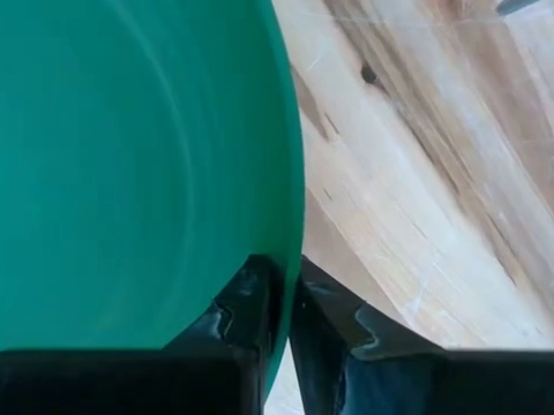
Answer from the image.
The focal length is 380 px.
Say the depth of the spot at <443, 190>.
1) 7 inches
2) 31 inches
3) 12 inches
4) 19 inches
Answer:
1)
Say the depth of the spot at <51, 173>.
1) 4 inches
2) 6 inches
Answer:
2)
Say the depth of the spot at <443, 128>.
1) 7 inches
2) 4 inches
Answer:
1)
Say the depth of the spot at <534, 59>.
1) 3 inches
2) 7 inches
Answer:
2)
